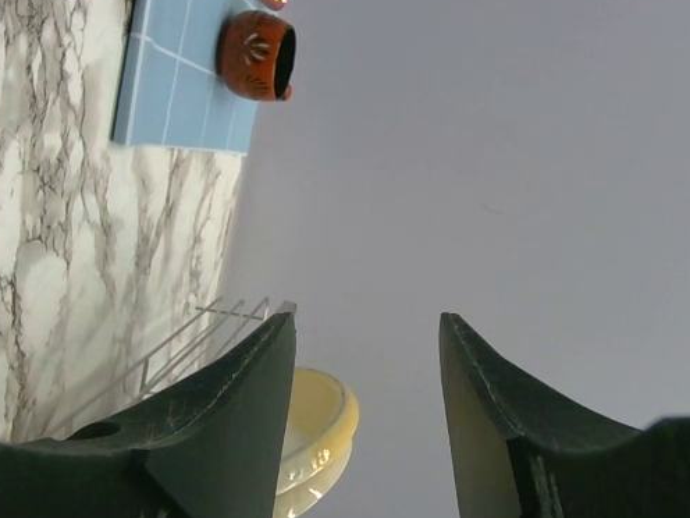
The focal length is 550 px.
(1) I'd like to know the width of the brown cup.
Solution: 3.1 in
